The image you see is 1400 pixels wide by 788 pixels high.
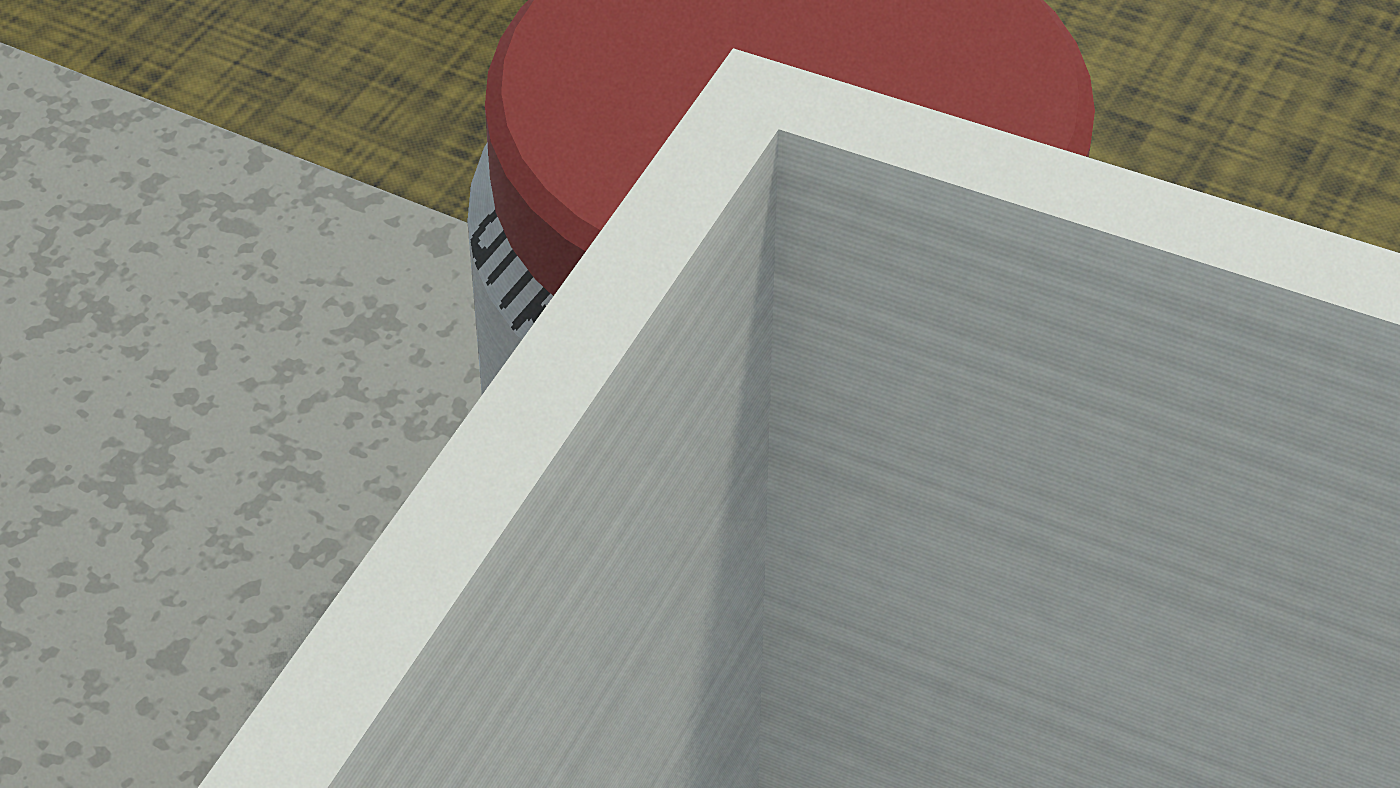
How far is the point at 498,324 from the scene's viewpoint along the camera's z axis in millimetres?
320

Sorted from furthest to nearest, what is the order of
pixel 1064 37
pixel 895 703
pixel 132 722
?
1. pixel 132 722
2. pixel 1064 37
3. pixel 895 703

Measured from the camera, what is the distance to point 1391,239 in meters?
1.350

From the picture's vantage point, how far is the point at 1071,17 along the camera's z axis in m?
1.466

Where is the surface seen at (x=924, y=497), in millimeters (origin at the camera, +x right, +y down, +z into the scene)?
(20, 9, 247)

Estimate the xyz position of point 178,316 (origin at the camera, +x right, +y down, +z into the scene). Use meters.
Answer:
(-0.085, -0.013, 0.448)

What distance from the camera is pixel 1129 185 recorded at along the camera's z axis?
0.719 ft

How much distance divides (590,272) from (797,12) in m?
0.118

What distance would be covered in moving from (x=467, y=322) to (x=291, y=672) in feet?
0.865

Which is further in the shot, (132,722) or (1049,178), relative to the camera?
(132,722)

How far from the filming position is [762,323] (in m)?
0.237

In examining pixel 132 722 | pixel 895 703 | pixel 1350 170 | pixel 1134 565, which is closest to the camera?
pixel 1134 565

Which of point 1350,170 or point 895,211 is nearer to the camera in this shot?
point 895,211

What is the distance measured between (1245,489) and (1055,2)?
127.4 cm

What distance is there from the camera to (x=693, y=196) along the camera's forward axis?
21.8cm

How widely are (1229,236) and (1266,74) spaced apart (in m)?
1.256

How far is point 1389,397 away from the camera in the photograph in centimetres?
21.4

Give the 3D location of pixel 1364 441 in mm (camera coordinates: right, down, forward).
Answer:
(53, 4, 218)

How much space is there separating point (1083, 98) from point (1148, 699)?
0.286ft

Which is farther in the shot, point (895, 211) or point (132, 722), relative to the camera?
point (132, 722)

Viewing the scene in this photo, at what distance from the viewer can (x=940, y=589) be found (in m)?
0.255

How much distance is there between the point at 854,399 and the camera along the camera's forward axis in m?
0.242
